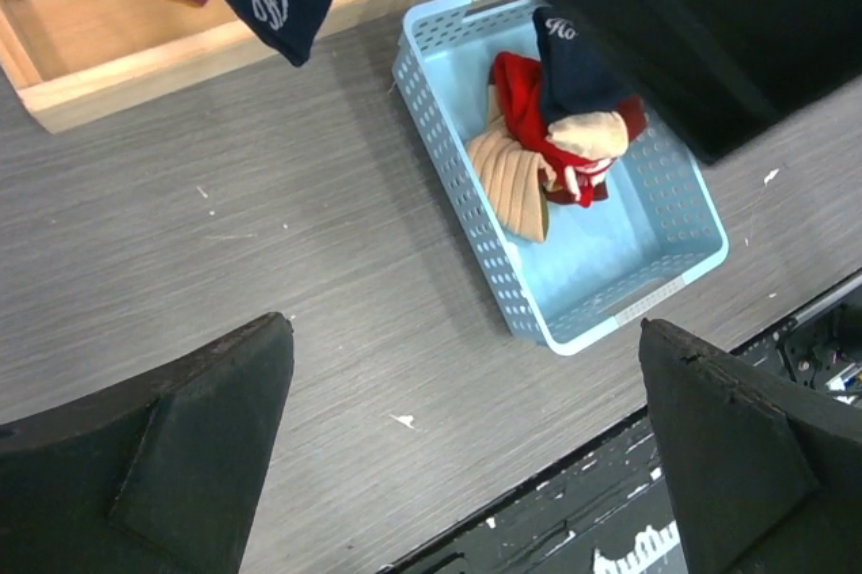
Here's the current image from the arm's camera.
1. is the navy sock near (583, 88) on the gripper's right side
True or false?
true
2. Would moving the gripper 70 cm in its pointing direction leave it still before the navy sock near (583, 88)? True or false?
false
